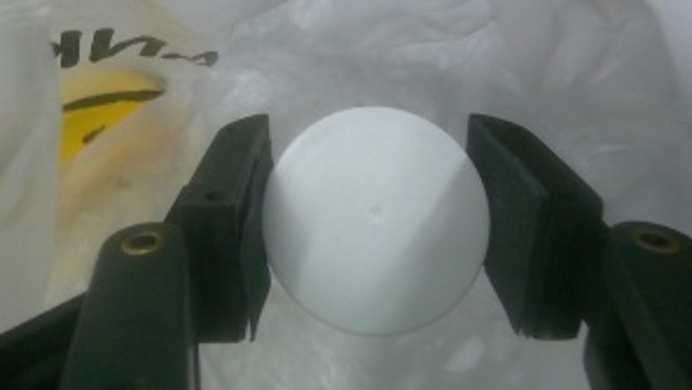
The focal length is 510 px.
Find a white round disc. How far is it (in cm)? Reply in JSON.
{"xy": [377, 209], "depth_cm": 7.9}
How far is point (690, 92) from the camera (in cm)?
29.5
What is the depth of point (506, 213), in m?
0.08
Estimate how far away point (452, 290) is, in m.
0.08
